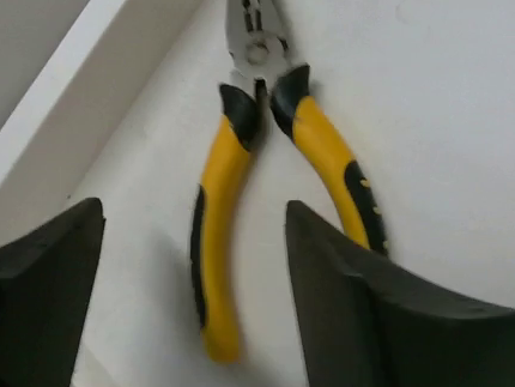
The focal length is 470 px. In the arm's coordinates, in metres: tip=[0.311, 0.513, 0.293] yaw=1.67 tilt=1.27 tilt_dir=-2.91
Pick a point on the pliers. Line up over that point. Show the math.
Pliers: pixel (256, 40)
Going straight down, the gripper lands at: (212, 221)
Error right in the picture ≈ 0.020 m
Error up in the picture ≈ 0.066 m
Picture right, in the arm's axes = (cos(yaw), sin(yaw)) = (cos(1.67), sin(1.67)) = (-0.099, 0.995)
Picture up, in the arm's axes = (-sin(yaw), cos(yaw)) = (-0.995, -0.099)
Move = error right * picture right + error up * picture up = 0.020 * (-0.099, 0.995) + 0.066 * (-0.995, -0.099) = (-0.068, 0.013) m
Target = tip + move = (0.311, 0.513) + (-0.068, 0.013) = (0.243, 0.526) m
Length of the move = sqrt((-0.068)^2 + 0.013^2) = 0.069 m
Lined up to begin with (within 0.02 m)? 0.069 >= 0.02, so no
